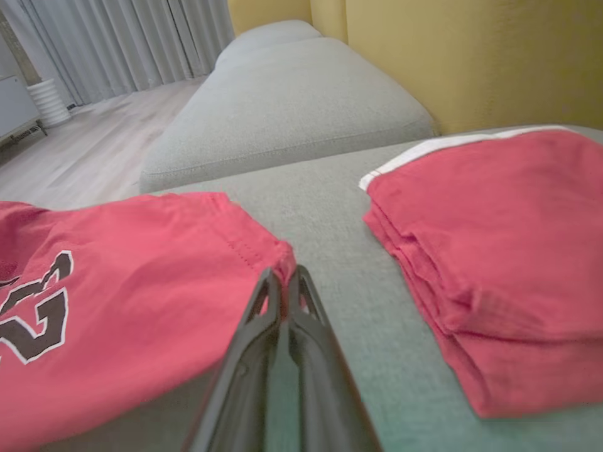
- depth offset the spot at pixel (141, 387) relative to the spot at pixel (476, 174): -8 cm
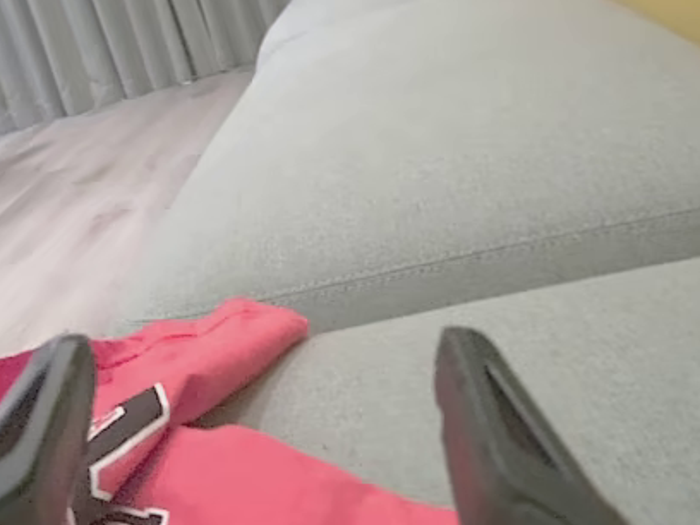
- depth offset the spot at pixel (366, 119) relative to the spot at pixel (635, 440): 52 cm
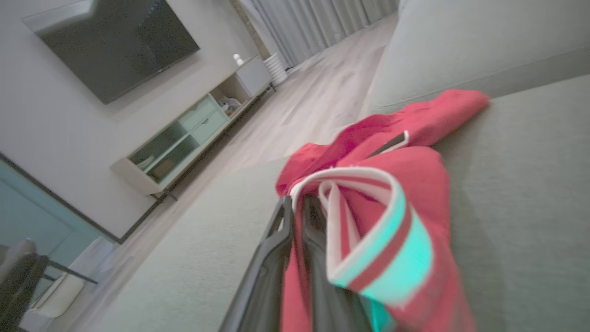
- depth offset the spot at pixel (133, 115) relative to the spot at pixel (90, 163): 26 cm
